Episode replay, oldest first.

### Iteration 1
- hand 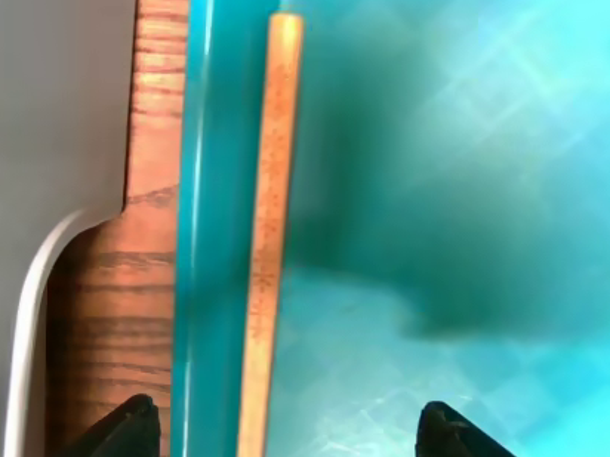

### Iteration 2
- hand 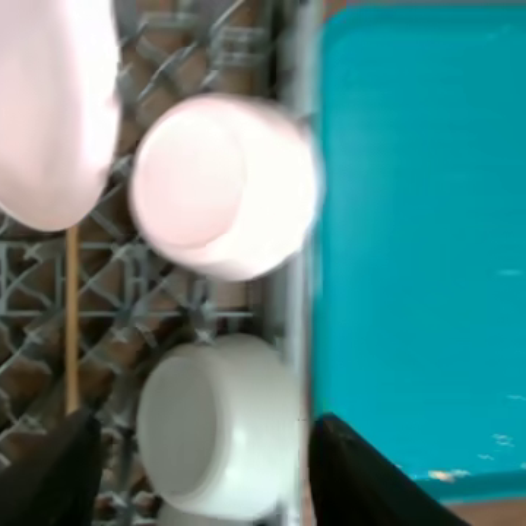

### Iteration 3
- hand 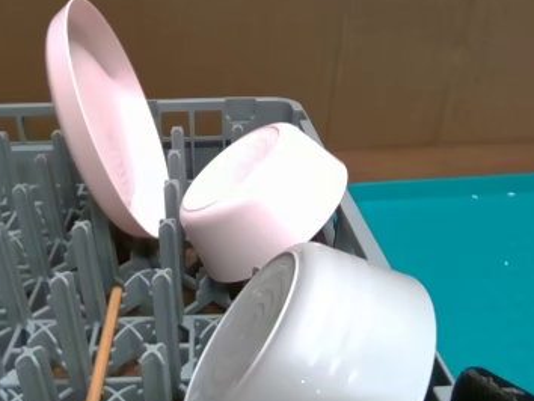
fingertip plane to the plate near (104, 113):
32 centimetres
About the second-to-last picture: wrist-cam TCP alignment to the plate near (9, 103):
left: 10 centimetres / up: 4 centimetres
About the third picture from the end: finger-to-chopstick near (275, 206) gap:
5 centimetres
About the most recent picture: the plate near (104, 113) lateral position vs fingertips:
left: 9 centimetres
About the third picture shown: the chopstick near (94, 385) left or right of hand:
left
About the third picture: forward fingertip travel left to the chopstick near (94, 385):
13 centimetres
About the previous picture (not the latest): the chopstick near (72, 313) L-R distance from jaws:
left: 10 centimetres
